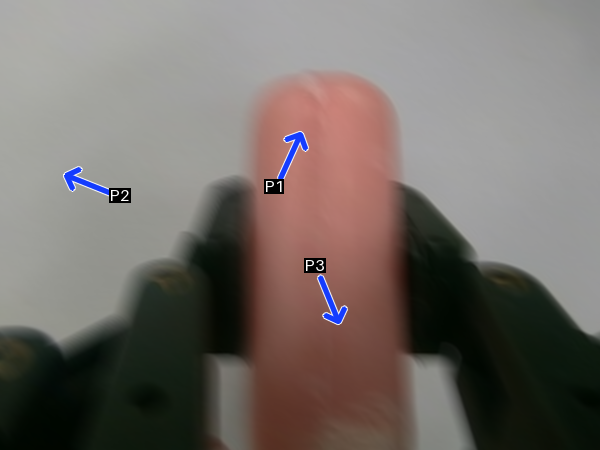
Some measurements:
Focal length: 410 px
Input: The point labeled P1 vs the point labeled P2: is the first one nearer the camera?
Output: yes
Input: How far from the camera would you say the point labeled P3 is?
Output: 6.8 cm.
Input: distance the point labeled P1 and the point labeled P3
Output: About 3.4 cm, straight-line.
